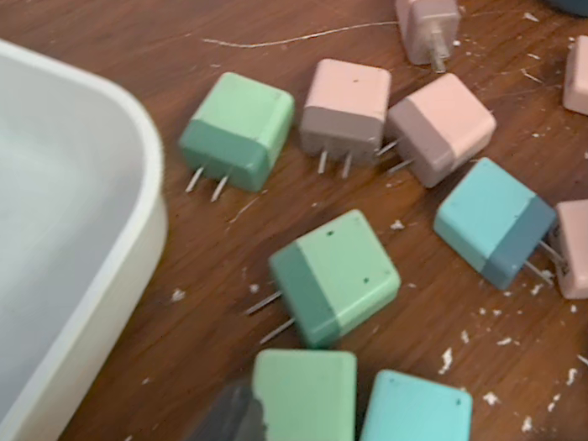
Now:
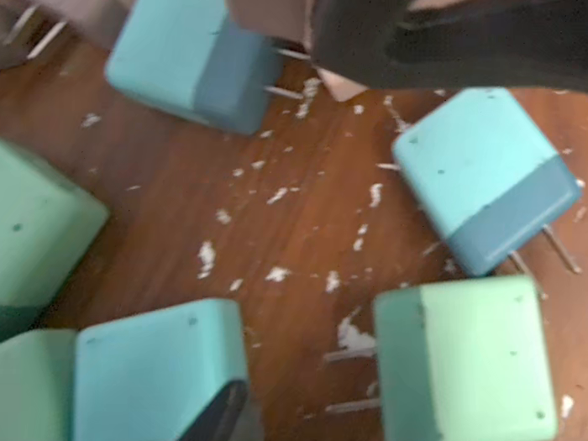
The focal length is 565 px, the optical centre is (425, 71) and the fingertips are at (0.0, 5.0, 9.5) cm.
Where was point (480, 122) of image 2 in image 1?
out of view
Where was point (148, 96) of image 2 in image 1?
[459, 236]
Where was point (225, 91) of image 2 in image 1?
[512, 259]
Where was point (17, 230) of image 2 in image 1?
[365, 282]
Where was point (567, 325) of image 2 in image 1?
out of view
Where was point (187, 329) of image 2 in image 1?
[453, 406]
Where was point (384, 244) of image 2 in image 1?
[569, 416]
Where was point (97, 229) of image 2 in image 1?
[389, 303]
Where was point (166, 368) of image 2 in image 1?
[433, 424]
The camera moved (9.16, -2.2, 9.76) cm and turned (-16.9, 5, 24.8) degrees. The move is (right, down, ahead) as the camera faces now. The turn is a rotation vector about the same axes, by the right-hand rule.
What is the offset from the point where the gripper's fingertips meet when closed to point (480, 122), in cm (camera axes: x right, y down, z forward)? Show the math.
In image 1: out of view, so can't triangulate
Depth by eye ≈ 17.2 cm
Right of the camera ≈ 1.7 cm
Down from the camera ≈ 1.4 cm
From the fingertips = (right, down, depth) - fingertips = (1.7, 1.4, 17.2) - (0.0, 5.0, 9.5) = (1.7, -3.6, 7.7) cm
Would the fingertips close on that exact spot? no
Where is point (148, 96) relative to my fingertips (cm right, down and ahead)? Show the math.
In image 1: (459, 236)
Lens distortion: small
Corrected for the turn = (459, 236) rotated by (16.9, -5, -24.8) degrees = (439, 52)
Parallax in x = 439 - 148 = 291 px
Pixels from centre = 439 - 425 = 14 px
Depth = (focal length · move right - pixels from centre · move ahead) / parallax = (565 · 9.16 - 14 · 9.76) / 291 = (5175.4 - 136.64) / 291 = 5038.76 / 291 = 17.3 cm
Right of the camera = (x - centre x) · depth / focal length = (148 - 425) · 17.3 / 565 = -8.5 cm
Down from the camera = (y - centre y) · depth / focal length = (96 - 71) · 17.3 / 565 = 0.8 cm
From the fingertips = (right, down, depth) - fingertips = (-8.5, 0.8, 17.3) - (0.0, 5.0, 9.5) = (-8.5, -4.2, 7.8) cm
Would the fingertips close on that exact spot? no
